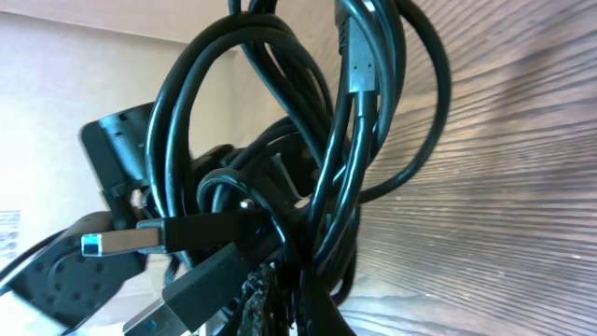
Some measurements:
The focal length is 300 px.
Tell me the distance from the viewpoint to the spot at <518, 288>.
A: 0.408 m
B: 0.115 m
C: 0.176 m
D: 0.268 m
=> C
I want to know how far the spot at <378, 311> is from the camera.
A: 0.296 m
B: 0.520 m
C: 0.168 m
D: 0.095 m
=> A
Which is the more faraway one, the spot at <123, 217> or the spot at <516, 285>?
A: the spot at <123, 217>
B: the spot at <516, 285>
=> A
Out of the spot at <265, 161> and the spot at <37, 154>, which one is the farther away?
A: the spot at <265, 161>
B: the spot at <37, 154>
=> B
